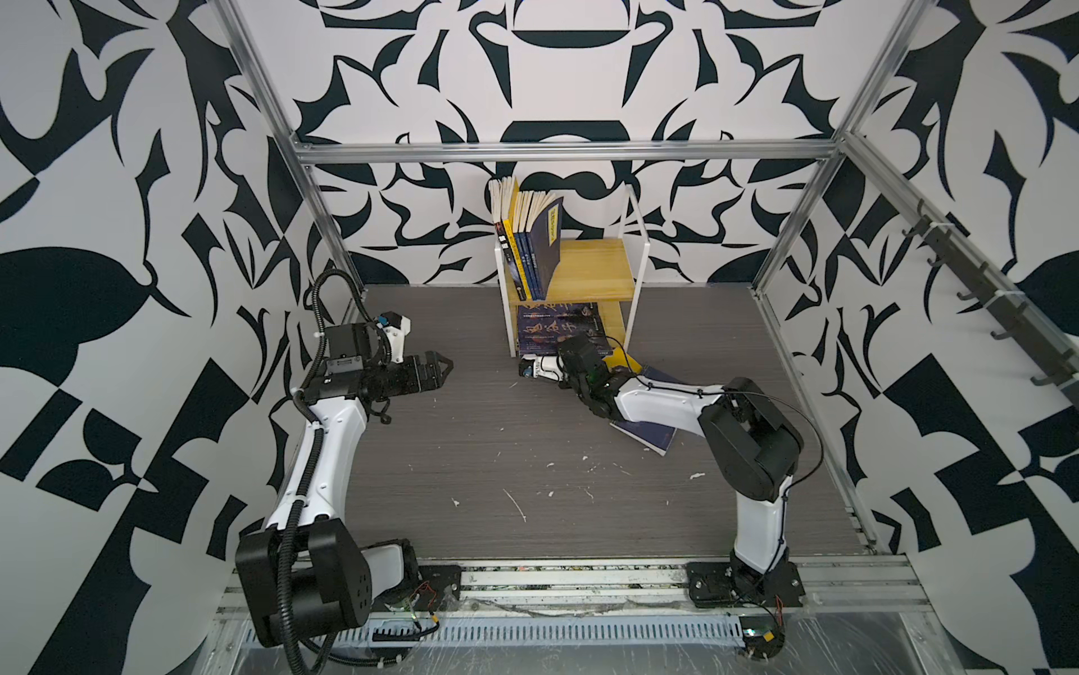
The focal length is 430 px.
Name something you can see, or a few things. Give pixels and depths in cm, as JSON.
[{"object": "blue book", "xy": [529, 215], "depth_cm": 82.2}, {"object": "large yellow book", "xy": [508, 223], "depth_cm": 77.8}, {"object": "black standing book on shelf", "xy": [498, 207], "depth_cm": 79.2}]
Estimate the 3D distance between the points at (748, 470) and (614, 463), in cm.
42.9
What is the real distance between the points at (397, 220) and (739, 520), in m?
1.005
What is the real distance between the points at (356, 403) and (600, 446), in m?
0.551
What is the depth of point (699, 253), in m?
1.218
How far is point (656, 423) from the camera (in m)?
0.647
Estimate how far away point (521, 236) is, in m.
0.795
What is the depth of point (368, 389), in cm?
60.2
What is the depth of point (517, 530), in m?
0.826
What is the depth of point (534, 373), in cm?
85.2
